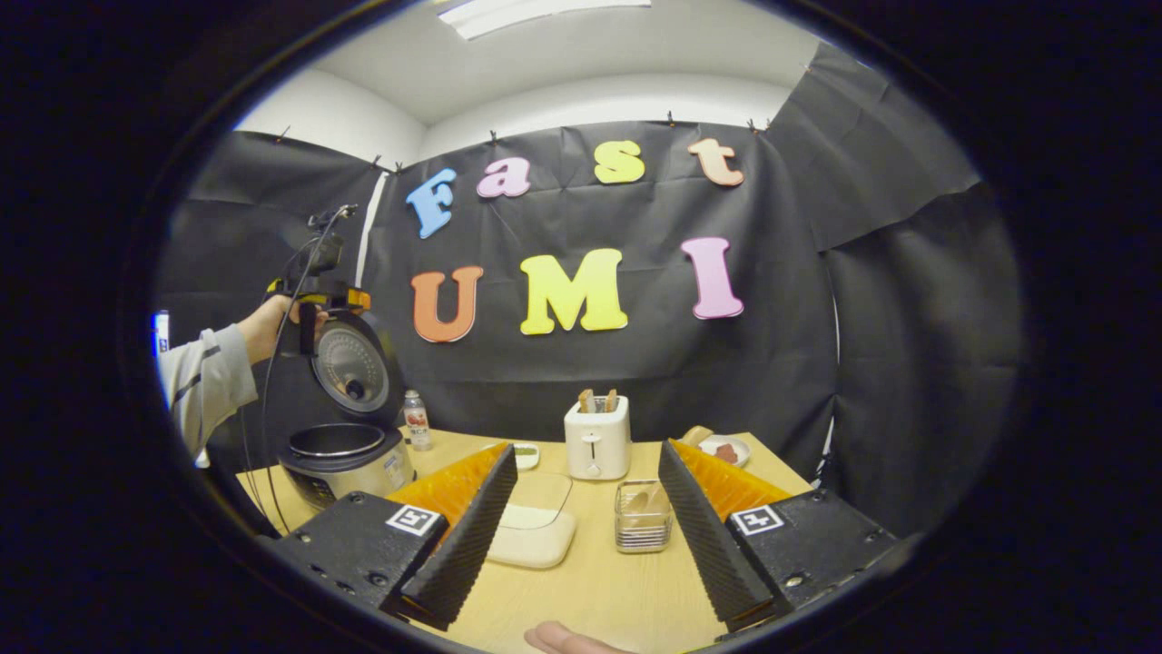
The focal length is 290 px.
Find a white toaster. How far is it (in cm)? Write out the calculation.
Pixel: (595, 430)
Opposite edges: (565, 440), (629, 437)
Apparent size = √((629 - 565)² + (440 - 437)²) = 64 px
True size ≈ 12.6 cm
Distance from the camera = focal length · true size / apparent size = 290 · 12.6 / 64 = 57.1 cm
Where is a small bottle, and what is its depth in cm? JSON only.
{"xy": [413, 405], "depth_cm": 67.8}
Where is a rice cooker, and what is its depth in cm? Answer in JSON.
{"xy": [352, 351], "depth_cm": 41.8}
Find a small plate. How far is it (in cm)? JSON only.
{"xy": [715, 441], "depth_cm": 63.4}
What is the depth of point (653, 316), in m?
0.893
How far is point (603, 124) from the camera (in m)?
1.007
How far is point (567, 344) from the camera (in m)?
0.941
